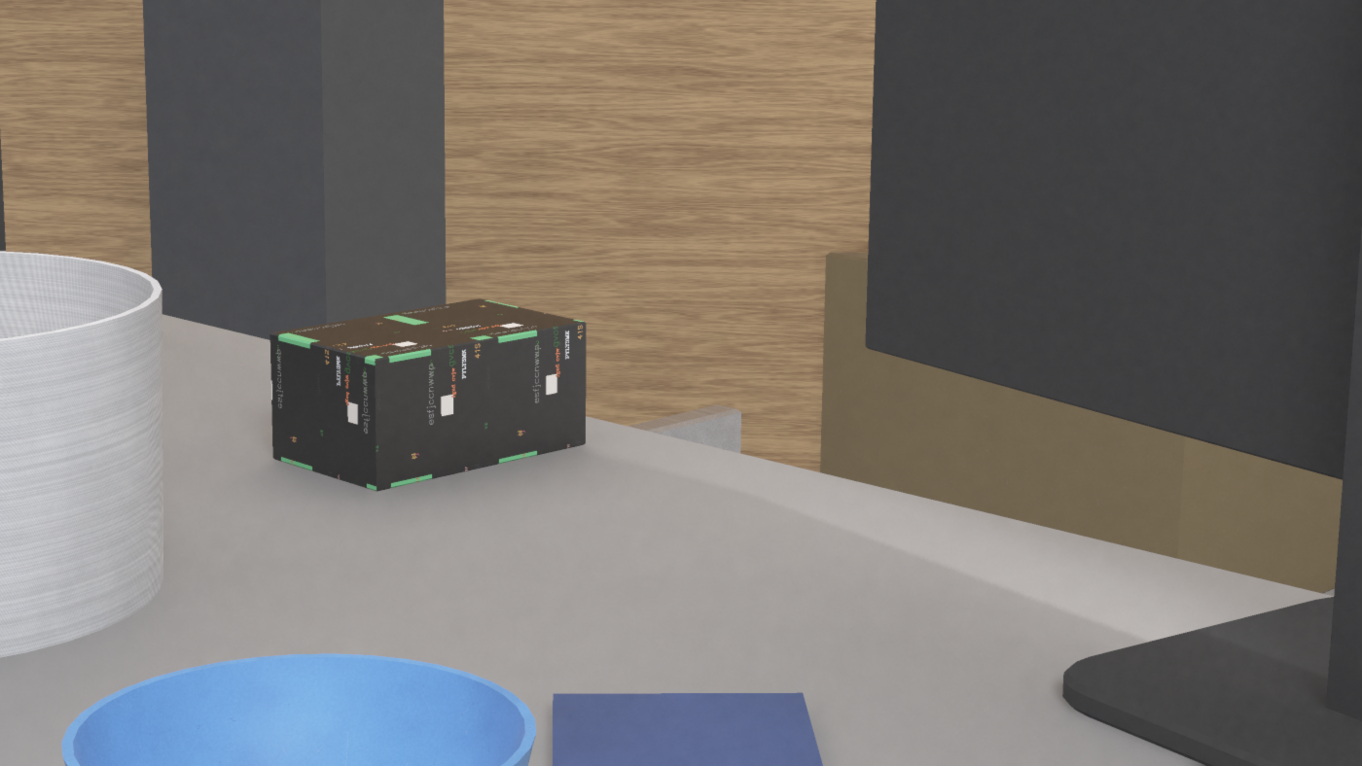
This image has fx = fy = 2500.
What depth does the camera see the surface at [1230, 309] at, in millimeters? Somewhere near 876 millimeters.
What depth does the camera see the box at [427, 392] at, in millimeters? Somewhere near 1121 millimeters.
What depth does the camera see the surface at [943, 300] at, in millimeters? Somewhere near 999 millimeters.
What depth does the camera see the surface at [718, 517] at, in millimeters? Somewhere near 1077 millimeters.
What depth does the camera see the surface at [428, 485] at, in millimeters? Somewhere near 1121 millimeters.
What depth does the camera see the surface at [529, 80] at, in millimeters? Somewhere near 3480 millimeters.
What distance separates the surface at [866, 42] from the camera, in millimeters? It's 3459 millimeters away.
